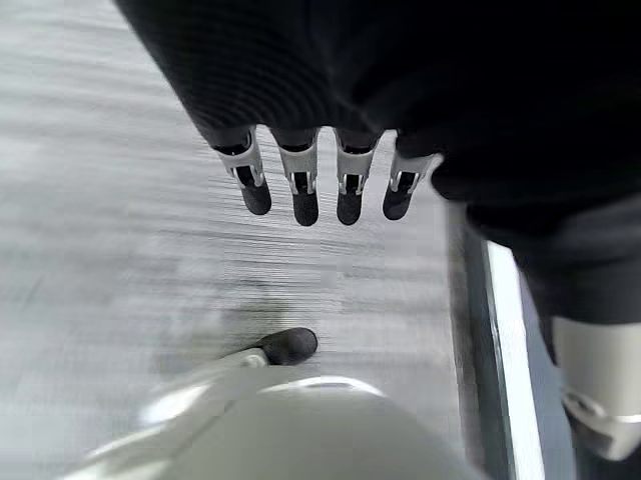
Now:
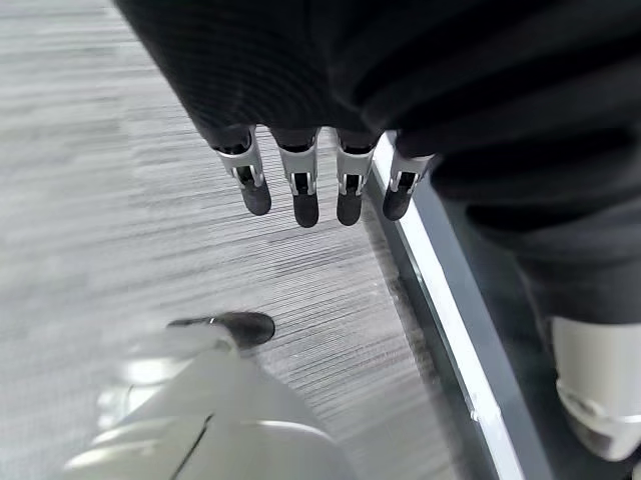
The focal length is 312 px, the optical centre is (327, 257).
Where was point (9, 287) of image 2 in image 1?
[118, 259]
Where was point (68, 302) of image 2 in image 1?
[163, 283]
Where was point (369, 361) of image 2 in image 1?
[431, 411]
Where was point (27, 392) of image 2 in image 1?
[111, 358]
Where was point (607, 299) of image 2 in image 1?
on the gripper
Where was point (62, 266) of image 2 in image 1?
[165, 250]
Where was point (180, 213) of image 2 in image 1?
[274, 220]
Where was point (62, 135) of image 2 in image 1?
[188, 133]
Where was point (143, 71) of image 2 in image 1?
hidden
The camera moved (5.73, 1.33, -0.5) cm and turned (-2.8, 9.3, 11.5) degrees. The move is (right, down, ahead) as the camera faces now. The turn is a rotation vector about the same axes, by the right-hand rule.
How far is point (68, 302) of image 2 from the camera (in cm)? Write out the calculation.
Match in image 1: (163, 283)
Lens distortion: small
With the camera's turn undone = (163, 283) rotated by (2.8, -9.3, -11.5) degrees = (101, 310)
Disparity in x = 101 - 68 = 33 px
Pixels from centre = 101 - 327 = -226 px
Depth = (focal length · move right - pixels from centre · move ahead) / disparity = (312 · 5.73 - (-226) · (-0.5)) / 33 = (1787.76 - 113) / 33 = 1674.76 / 33 = 50.8 cm
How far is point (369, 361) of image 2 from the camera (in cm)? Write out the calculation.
Match in image 1: (431, 411)
Lens distortion: small
With the camera's turn undone = (431, 411) rotated by (2.8, -9.3, -11.5) degrees = (401, 369)
Disparity in x = 401 - 369 = 32 px
Pixels from centre = 401 - 327 = 74 px
Depth = (focal length · move right - pixels from centre · move ahead) / disparity = (312 · 5.73 - 74 · (-0.5)) / 32 = (1787.76 - (-37)) / 32 = 1824.76 / 32 = 57.0 cm
